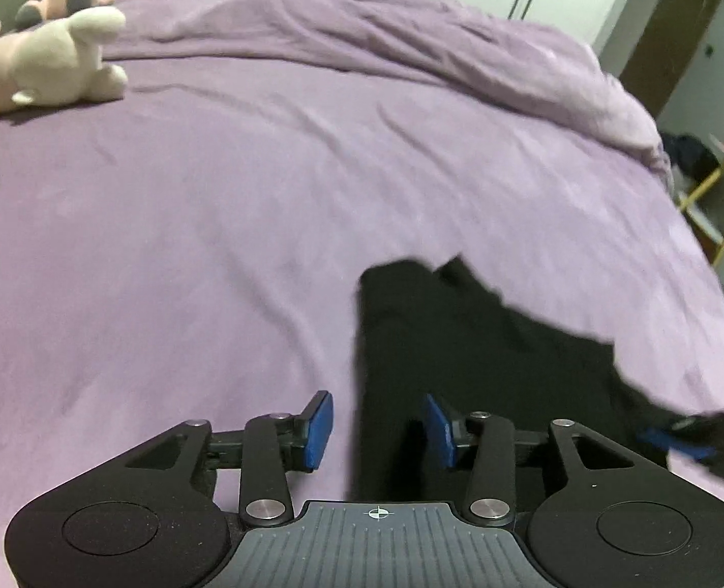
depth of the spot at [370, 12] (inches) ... 23.1
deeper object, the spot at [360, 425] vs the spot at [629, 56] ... spot at [629, 56]
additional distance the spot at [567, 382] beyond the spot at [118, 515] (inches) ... 6.9
